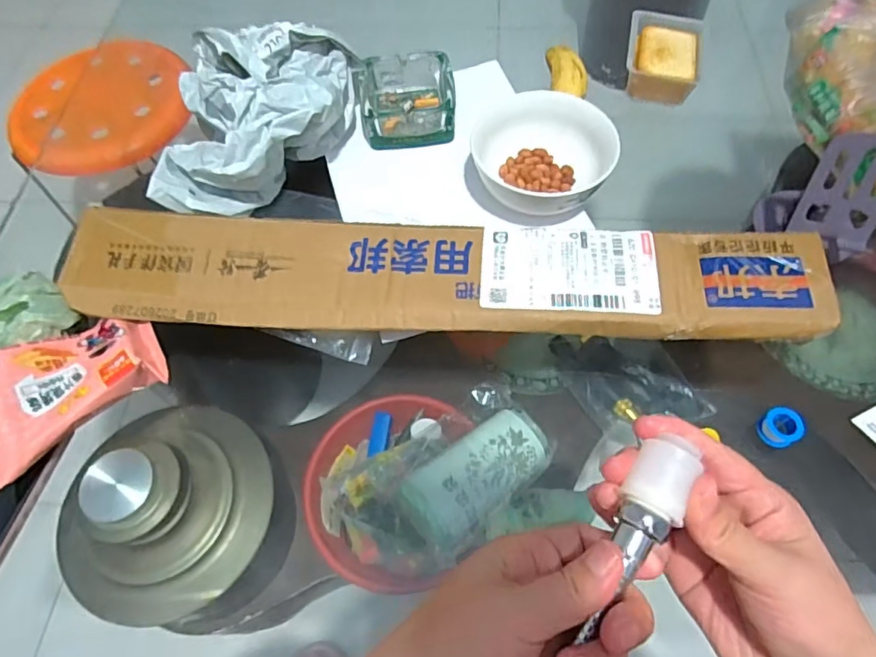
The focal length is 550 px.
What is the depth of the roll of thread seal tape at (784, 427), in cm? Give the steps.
Endpoints: (756, 427), (806, 427)
Real size ~ 3.5 cm
Size in pixels = 806 - 756 = 50 px
Distance = focal length * real size / size in pixels = 550 * 3.5 / 50 = 38.5 cm
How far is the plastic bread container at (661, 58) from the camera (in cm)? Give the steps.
Endpoints: (664, 13), (664, 104)
Real size ~ 9.1 cm
Size in pixels = 104 - 13 = 91 px
Distance = focal length * real size / size in pixels = 550 * 9.1 / 91 = 55.0 cm
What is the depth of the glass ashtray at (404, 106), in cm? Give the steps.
Endpoints: (355, 97), (455, 97)
Real size ~ 10.1 cm
Size in pixels = 455 - 355 = 100 px
Distance = focal length * real size / size in pixels = 550 * 10.1 / 100 = 55.5 cm
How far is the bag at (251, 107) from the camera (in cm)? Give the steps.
Endpoints: (147, 196), (354, 53)
Real size ~ 21.9 cm
Size in pixels = sqrt((354 - 147)**2 + (196 - 53)**2) = 252 px
Distance = focal length * real size / size in pixels = 550 * 21.9 / 252 = 47.8 cm
